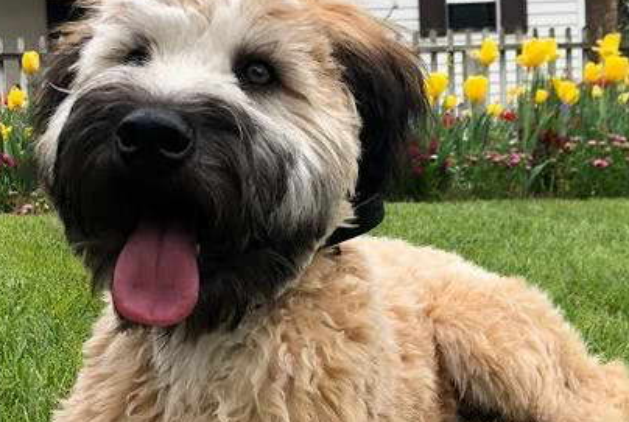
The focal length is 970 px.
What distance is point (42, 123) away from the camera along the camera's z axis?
2.40 metres

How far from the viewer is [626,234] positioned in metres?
6.50

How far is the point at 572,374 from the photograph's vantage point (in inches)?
114

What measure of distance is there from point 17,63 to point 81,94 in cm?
1340

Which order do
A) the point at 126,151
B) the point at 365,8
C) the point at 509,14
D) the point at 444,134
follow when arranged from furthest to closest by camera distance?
the point at 509,14 > the point at 444,134 > the point at 365,8 > the point at 126,151

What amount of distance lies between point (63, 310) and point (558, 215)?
14.5 ft

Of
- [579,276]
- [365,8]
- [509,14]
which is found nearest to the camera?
[365,8]

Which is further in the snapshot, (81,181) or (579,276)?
(579,276)

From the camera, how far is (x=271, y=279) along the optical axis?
2.06m

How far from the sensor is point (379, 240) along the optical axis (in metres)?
3.22

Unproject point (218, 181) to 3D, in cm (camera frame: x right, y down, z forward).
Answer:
(-18, -5, 186)

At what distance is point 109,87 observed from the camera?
6.42 ft

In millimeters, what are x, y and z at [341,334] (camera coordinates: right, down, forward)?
(60, 273, 2135)

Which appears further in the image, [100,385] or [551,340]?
[551,340]

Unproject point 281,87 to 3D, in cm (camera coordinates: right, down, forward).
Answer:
(-7, -27, 215)

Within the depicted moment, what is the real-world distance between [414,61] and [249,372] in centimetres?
91

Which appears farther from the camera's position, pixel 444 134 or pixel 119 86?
pixel 444 134

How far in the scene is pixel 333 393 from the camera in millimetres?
2044

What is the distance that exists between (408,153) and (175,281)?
2.46ft

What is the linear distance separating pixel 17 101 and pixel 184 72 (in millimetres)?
7172

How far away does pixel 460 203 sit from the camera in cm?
842

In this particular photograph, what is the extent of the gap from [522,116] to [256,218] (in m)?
7.55

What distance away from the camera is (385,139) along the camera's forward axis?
2359 millimetres
